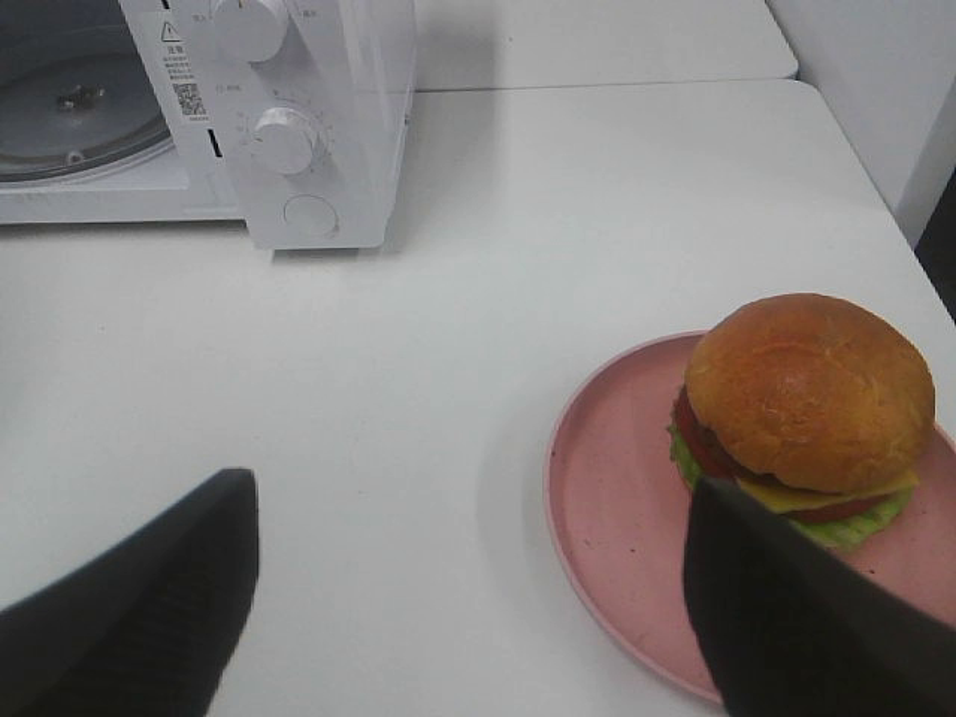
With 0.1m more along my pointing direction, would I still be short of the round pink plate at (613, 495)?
yep
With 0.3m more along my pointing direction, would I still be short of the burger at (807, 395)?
nope
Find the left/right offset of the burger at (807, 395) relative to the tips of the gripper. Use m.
right: 0.142m
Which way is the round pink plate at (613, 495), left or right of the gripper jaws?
right
